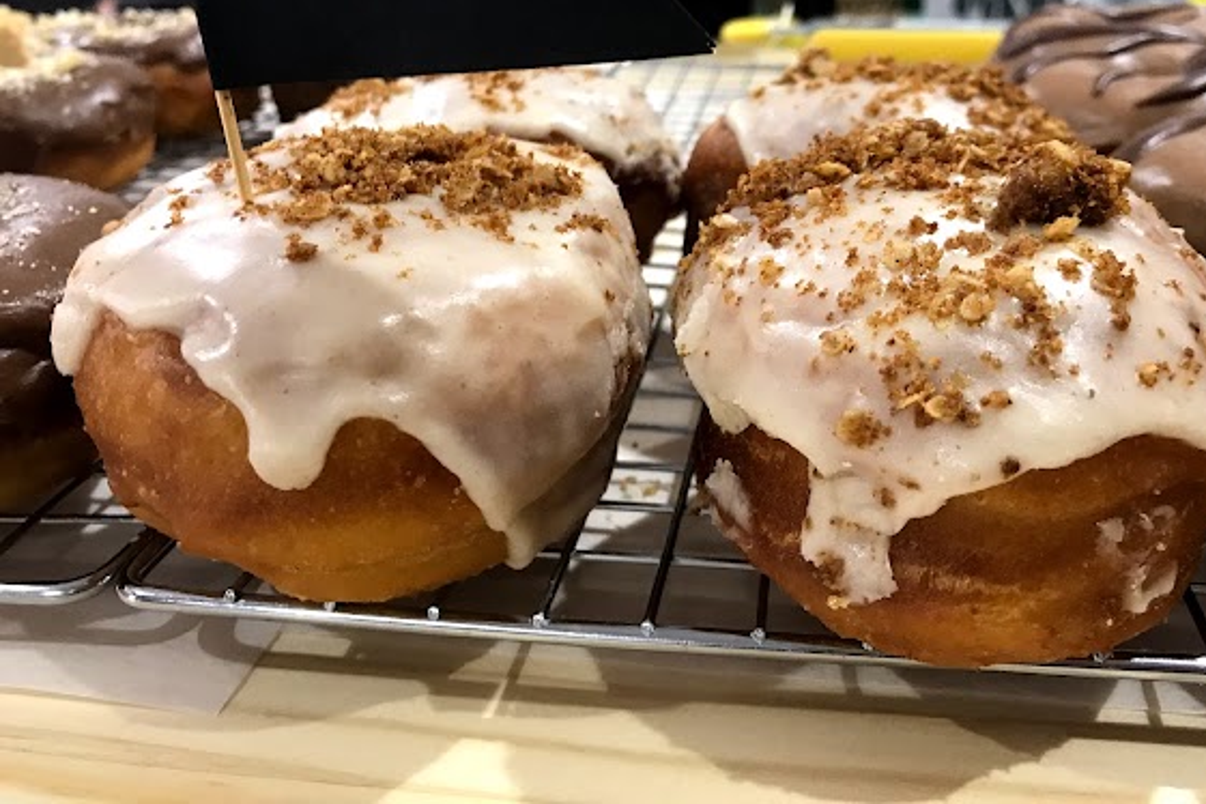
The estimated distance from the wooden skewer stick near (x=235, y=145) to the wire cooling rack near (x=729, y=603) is 114 mm.
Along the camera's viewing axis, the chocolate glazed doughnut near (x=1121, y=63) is 458 mm out.
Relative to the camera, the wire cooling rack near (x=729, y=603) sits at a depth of 315 mm.
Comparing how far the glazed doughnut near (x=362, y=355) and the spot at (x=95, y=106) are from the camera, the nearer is the glazed doughnut near (x=362, y=355).
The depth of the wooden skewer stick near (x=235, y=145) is 308 mm.
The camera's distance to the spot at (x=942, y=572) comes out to 279 mm.
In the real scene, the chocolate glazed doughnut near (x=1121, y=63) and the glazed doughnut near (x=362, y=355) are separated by 242 mm, point to point.
